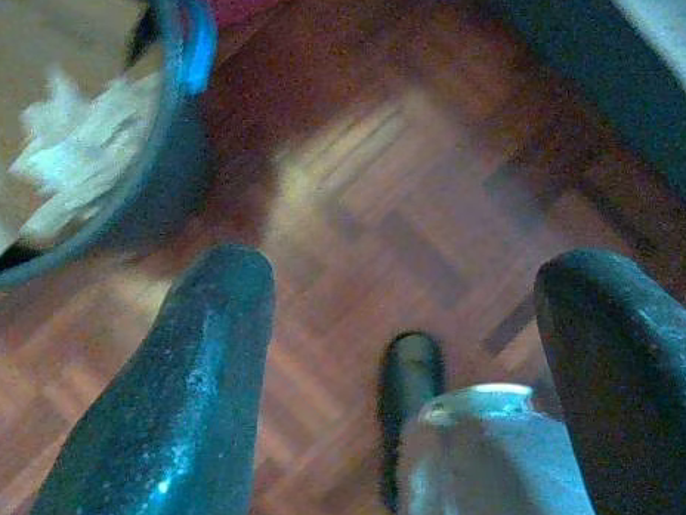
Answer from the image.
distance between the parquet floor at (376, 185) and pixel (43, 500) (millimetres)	620
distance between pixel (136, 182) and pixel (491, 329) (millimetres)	420
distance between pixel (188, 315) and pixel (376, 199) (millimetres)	597
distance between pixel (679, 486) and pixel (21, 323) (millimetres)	717
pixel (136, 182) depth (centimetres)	38
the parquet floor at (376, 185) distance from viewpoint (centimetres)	66
